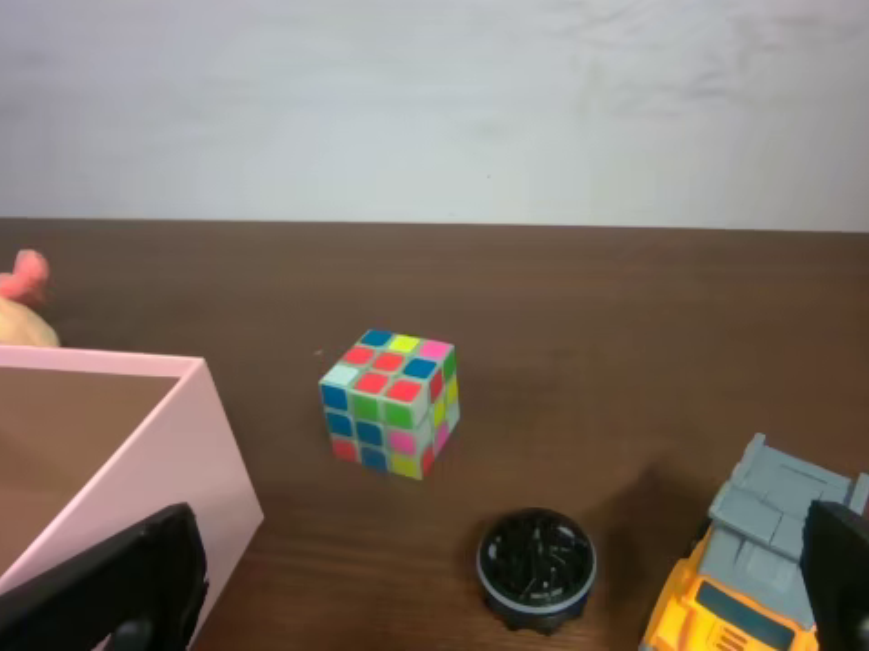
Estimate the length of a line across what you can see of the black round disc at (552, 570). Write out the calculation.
True span: about 5.1 cm
Edges: (477, 570), (597, 570)
Apparent span = 597 - 477 = 120 px
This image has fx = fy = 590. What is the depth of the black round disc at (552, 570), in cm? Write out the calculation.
Distance = focal length * true span / apparent span = 590 * 5.1 / 120 = 25.1 cm
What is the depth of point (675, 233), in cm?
59.5
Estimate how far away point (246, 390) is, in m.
0.40
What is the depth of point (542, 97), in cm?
56.8
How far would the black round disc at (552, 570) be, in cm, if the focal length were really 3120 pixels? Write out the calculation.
Distance = focal length * true span / apparent span = 3120 * 5.1 / 120 = 132.6 cm
